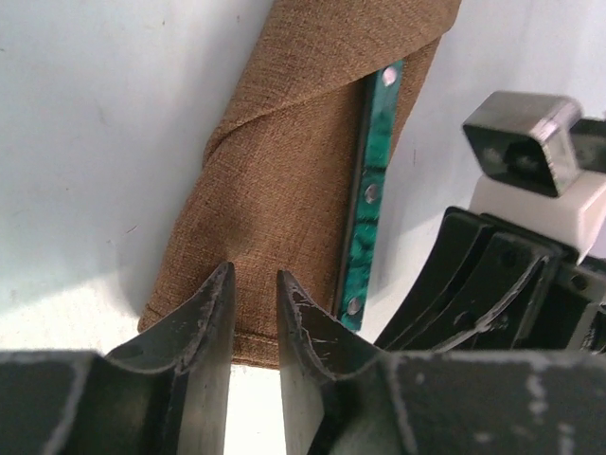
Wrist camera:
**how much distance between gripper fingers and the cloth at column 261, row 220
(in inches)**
0.9 in

